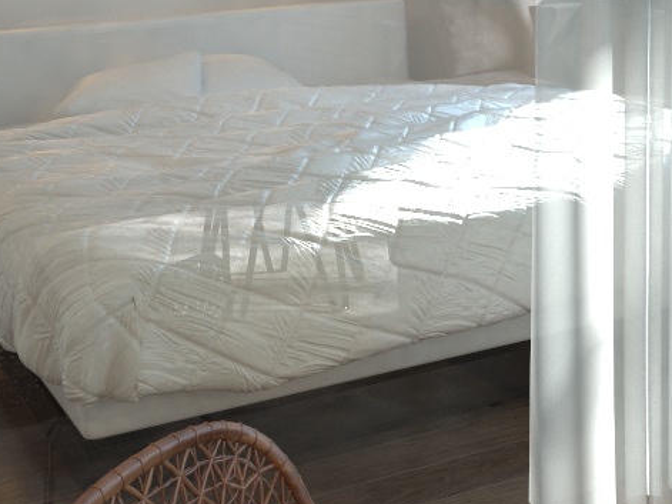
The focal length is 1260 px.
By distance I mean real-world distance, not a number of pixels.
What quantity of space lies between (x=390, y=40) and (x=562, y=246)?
0.43m

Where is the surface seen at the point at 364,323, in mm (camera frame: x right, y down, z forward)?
(41, 102, 1802)

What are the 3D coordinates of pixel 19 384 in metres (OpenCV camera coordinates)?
(-0.40, 0.17, 1.61)

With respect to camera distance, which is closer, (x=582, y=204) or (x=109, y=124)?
(x=109, y=124)

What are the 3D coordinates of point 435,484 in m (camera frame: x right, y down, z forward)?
(0.15, 0.36, 1.91)

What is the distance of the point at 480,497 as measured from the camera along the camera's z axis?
195 cm

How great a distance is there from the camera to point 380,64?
5.67 feet

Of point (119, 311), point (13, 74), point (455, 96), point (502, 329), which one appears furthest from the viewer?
point (502, 329)

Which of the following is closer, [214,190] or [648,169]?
[214,190]

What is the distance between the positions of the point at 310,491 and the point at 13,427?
441mm

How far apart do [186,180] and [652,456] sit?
3.13ft

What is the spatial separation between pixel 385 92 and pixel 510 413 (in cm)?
55

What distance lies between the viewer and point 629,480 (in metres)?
2.08

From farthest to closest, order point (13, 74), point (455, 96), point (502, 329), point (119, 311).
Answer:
point (502, 329)
point (455, 96)
point (119, 311)
point (13, 74)

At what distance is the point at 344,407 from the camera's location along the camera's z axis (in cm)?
182

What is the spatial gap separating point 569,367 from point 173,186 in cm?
72

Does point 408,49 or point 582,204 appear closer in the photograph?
point 408,49

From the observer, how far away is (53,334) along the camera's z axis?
63.6 inches

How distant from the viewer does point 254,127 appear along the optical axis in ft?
5.48

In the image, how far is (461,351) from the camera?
74.1 inches

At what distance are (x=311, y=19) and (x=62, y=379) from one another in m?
0.57

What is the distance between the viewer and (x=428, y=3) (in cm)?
174

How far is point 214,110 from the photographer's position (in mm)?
1643
